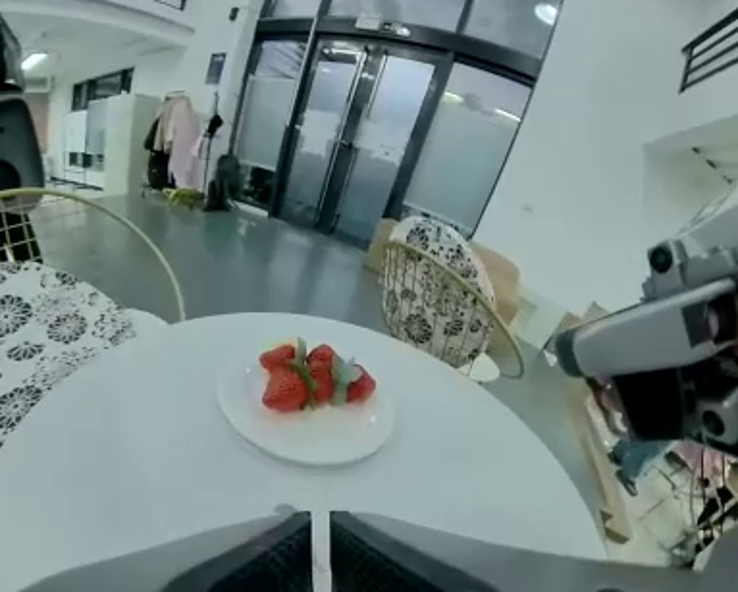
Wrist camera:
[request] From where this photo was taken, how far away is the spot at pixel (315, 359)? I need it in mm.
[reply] 236 millimeters
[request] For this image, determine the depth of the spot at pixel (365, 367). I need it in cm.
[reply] 30.5 centimeters
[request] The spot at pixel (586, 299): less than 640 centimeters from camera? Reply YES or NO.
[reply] YES
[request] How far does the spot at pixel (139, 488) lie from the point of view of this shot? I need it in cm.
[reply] 10.8 centimeters
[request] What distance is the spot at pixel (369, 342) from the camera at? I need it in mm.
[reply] 359 millimeters
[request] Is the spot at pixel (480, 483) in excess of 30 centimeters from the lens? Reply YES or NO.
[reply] NO
